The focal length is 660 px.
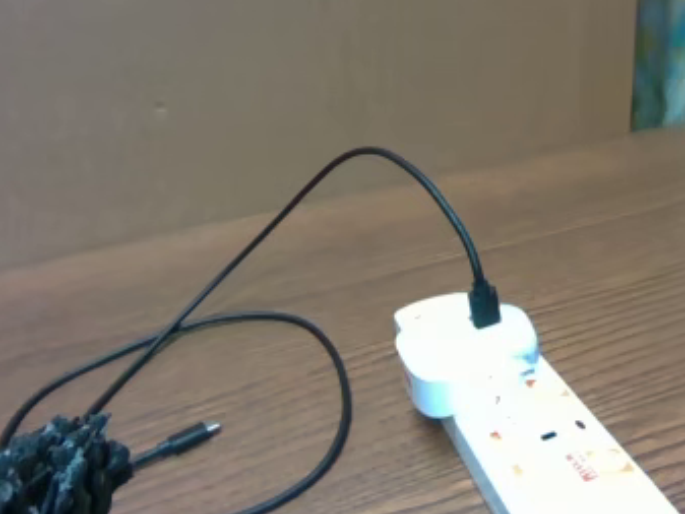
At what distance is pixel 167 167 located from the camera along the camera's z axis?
0.61 meters

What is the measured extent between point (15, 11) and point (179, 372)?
0.32 metres

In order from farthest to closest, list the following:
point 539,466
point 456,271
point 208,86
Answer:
point 208,86
point 456,271
point 539,466

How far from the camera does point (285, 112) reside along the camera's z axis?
60.5 cm

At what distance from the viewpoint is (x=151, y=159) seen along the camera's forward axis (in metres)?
0.60

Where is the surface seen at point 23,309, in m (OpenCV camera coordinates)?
(-0.243, 0.039, 0.548)

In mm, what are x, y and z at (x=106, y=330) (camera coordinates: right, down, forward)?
(-165, 51, 499)

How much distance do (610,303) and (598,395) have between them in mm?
91

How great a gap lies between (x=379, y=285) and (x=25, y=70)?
334mm

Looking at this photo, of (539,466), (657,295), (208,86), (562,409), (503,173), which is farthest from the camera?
(503,173)

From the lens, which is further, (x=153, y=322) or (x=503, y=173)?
(x=503, y=173)

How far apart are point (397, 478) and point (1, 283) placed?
416 millimetres

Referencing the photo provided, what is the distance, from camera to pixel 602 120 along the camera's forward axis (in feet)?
2.19

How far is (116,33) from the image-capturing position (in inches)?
21.77

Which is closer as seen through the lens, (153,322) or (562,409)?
(562,409)

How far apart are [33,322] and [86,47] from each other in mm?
220

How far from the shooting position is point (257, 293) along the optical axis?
1.675ft

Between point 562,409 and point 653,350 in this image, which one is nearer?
point 562,409

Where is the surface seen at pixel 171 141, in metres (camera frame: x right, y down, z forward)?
(-0.147, -0.103, 0.598)

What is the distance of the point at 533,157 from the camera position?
26.08 inches

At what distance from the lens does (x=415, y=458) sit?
341 millimetres

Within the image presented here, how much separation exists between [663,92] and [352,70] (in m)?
0.35

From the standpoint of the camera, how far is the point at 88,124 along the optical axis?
1.906 feet
